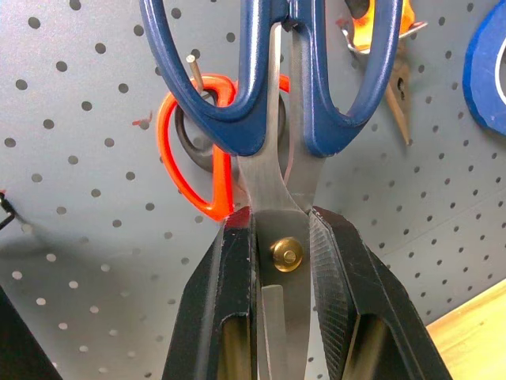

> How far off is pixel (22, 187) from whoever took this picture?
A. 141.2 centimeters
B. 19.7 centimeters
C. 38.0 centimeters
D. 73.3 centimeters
B
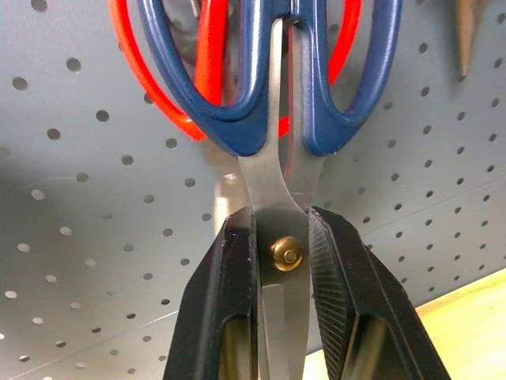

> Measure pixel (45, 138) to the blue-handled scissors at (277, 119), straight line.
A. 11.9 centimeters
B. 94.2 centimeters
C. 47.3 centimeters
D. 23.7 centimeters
A
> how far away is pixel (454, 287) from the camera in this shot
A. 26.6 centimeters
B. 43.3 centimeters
A
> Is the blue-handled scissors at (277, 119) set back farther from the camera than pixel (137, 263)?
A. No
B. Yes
A
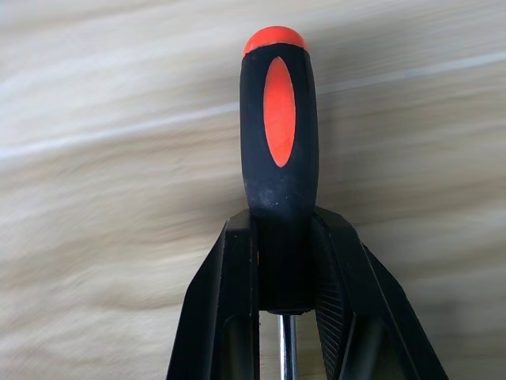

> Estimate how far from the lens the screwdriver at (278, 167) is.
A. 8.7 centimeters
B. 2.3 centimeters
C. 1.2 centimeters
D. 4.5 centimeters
A
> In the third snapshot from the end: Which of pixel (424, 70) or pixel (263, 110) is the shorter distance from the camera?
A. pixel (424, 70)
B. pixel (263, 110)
B
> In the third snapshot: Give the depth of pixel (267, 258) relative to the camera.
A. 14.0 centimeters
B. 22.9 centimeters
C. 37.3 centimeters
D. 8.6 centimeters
D
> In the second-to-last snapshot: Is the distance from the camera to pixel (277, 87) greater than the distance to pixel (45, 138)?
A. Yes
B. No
B
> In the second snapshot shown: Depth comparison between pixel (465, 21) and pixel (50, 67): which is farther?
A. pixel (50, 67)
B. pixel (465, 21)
B
